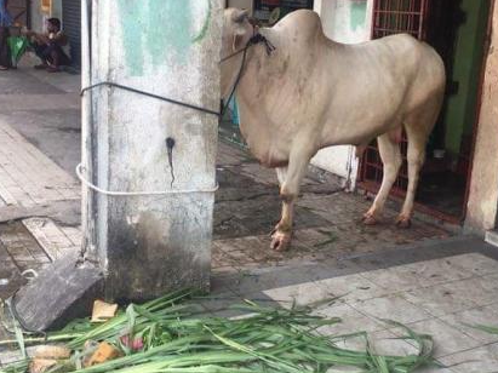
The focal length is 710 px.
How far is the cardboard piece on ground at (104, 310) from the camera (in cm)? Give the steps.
Edge pixels: (91, 309), (117, 309)
Actual size: about 13.1 cm
Apparent size = 117 - 91 = 26 px
Distance from the camera = focal length * actual size / apparent size = 710 * 13.1 / 26 = 357.7 cm
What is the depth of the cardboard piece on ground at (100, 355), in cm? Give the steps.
Edge pixels: (84, 361), (119, 350)
Actual size: about 16.4 cm
Apparent size = sqrt((119 - 84)^2 + (361 - 350)^2) = 37 px
Distance from the camera = focal length * actual size / apparent size = 710 * 16.4 / 37 = 314.7 cm
